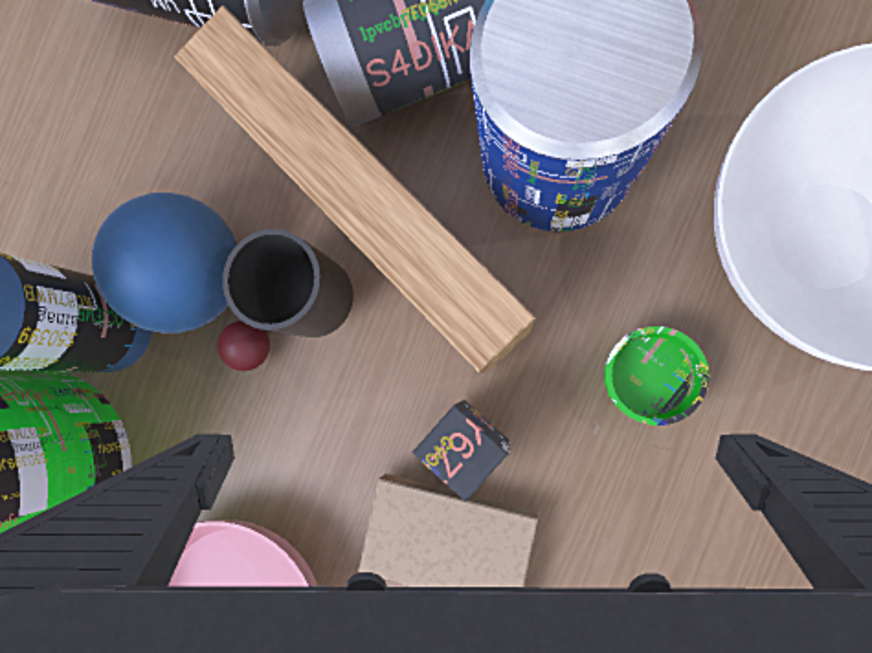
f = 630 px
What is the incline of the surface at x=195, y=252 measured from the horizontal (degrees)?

Around 49 deg.

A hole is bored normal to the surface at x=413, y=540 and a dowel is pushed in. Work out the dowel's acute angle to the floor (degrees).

Around 90 deg.

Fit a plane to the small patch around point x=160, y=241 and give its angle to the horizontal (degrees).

Around 24 deg.

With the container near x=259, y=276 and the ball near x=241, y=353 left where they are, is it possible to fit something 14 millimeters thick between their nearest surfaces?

No.

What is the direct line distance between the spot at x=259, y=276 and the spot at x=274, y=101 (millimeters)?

Around 83 millimeters.

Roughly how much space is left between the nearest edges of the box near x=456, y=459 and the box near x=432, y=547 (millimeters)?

Around 7 millimeters.

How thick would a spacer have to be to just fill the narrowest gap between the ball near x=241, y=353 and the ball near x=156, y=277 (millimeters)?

Around 7 millimeters.

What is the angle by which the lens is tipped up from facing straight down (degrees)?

Around 8 deg.

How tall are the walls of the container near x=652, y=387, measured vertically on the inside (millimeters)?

Around 14 millimeters.

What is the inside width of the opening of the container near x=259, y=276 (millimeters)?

Around 38 millimeters.

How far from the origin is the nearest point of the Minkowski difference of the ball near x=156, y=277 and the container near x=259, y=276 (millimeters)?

Around 8 millimeters.

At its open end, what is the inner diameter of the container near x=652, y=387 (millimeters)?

Around 38 millimeters.

